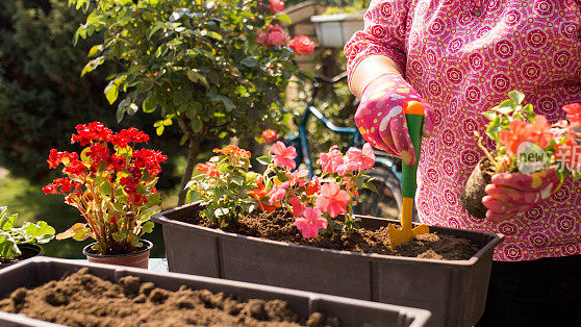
Could you figure out which of the garden trowel at pixel <409, 180> and point <193, 291> is farther away?
garden trowel at pixel <409, 180>

Let me know the depth of the pink gardening glove at pixel <389, 115>. Give it in metres. Just the number.
1.23

What's the distance from my viewpoint to point <316, 219> in metres? Just the number.
1.23

